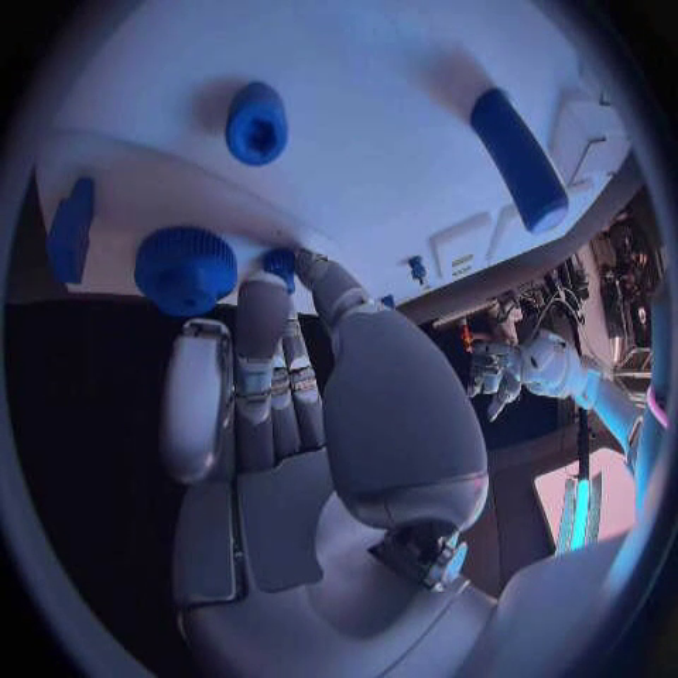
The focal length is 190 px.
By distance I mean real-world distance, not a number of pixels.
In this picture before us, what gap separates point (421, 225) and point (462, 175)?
0.043m

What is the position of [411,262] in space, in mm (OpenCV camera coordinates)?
(71, -58, 161)

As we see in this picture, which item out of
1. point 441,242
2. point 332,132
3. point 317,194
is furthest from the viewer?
point 441,242

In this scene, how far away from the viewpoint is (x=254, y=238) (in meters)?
0.095

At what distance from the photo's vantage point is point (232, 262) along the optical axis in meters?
0.096

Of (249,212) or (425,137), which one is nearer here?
(425,137)

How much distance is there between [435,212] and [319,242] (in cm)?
7.7

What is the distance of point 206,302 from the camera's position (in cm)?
9.7

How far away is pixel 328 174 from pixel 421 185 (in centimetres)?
4.8

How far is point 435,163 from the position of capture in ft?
0.210

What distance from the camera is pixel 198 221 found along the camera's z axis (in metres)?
0.070

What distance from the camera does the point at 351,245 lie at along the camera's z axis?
0.405 ft

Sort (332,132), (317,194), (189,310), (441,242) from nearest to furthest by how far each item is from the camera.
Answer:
(332,132) → (317,194) → (189,310) → (441,242)

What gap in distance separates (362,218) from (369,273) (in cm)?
8.0

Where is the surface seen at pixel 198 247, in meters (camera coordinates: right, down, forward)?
(-0.066, -0.036, 0.075)

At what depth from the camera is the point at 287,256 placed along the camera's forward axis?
108 millimetres

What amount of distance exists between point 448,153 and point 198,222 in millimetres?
117

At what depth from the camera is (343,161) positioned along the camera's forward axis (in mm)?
59

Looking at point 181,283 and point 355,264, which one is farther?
point 355,264

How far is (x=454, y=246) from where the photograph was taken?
0.438ft

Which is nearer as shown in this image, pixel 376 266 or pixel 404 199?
pixel 404 199

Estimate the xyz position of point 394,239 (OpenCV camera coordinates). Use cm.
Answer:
(4.4, -5.8, 12.7)

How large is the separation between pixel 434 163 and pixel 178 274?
12.8 centimetres
